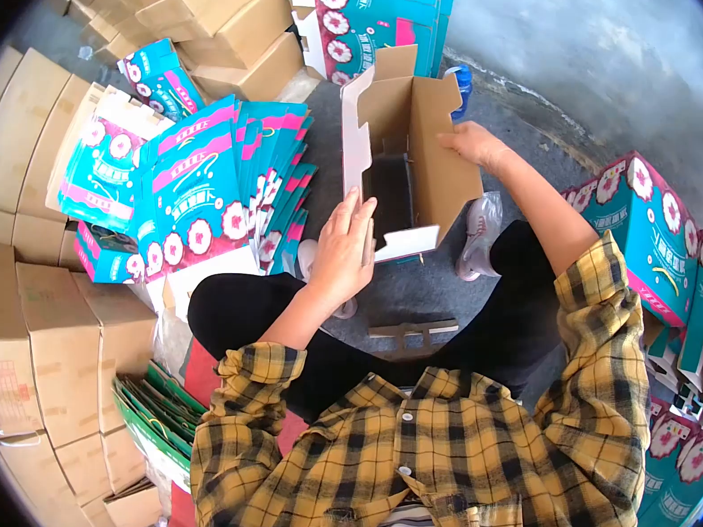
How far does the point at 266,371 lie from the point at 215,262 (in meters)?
0.445

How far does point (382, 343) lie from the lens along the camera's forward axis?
0.745 meters

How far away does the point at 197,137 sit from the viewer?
0.654 meters

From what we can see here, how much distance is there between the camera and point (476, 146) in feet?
0.939

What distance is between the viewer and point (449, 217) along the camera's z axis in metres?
0.372

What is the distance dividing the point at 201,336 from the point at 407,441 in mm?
314

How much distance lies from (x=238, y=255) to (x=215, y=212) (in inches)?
5.22

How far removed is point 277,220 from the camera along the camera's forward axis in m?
0.746

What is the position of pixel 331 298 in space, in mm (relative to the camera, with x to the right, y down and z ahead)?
(-24, 43, 332)

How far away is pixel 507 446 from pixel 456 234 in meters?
0.630

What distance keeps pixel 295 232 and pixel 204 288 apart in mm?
421

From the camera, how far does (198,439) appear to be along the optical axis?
0.231m

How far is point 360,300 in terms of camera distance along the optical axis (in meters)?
0.753

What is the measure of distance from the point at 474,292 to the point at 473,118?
575 millimetres

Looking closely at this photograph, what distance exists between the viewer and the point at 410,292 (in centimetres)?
72.9

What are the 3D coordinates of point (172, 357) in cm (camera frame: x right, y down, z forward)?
(-74.2, 38.8, 90.3)

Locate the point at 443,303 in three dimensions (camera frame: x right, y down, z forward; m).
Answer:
(0.254, 0.113, 0.724)

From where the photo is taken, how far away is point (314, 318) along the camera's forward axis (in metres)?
0.328
